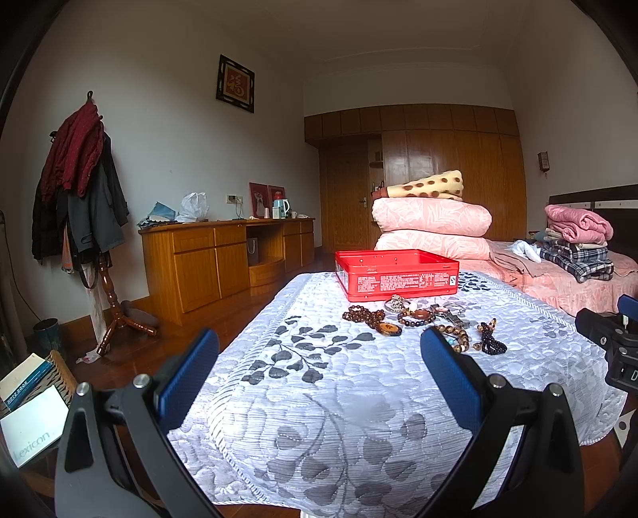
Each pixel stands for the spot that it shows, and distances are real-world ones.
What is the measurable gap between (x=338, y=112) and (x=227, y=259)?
3.309 meters

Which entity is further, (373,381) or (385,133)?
(385,133)

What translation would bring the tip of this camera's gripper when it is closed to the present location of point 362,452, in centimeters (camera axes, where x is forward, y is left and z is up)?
(0.9, -3.1, -10.8)

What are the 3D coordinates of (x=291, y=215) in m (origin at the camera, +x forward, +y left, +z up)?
(2.969, 0.359, 0.572)

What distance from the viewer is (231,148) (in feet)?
7.959

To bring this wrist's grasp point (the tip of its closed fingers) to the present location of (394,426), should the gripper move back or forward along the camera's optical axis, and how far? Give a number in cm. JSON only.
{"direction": "forward", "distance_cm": 2.5}

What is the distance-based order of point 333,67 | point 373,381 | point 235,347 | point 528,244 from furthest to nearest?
point 333,67
point 528,244
point 235,347
point 373,381

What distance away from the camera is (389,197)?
1294 mm

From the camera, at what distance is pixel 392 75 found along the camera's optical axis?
3192 mm

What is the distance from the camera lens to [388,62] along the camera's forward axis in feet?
10.176

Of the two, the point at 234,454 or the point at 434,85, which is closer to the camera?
the point at 234,454

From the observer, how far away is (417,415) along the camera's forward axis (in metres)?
0.161

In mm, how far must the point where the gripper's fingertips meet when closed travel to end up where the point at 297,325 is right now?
244

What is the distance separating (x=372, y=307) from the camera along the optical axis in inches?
16.98

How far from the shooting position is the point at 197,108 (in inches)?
73.82

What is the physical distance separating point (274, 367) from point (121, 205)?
5.554ft

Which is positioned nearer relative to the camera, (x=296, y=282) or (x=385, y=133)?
(x=296, y=282)

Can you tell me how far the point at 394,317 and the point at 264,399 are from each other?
254 millimetres

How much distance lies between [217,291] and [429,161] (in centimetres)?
337.5

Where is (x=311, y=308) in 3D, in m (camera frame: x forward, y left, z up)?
(0.439, 0.017, -0.084)

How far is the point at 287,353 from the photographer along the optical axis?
27.7 cm

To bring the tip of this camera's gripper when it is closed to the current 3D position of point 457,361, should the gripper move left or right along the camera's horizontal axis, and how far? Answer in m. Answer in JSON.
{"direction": "right", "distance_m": 0.052}

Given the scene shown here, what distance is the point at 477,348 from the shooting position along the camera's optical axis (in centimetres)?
25.1

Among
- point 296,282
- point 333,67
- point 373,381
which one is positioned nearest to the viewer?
point 373,381

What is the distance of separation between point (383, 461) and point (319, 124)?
14.867 feet

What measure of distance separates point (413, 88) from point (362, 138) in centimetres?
132.2

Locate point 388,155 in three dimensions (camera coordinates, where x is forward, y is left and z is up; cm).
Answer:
(349.6, -106.9, 167.6)
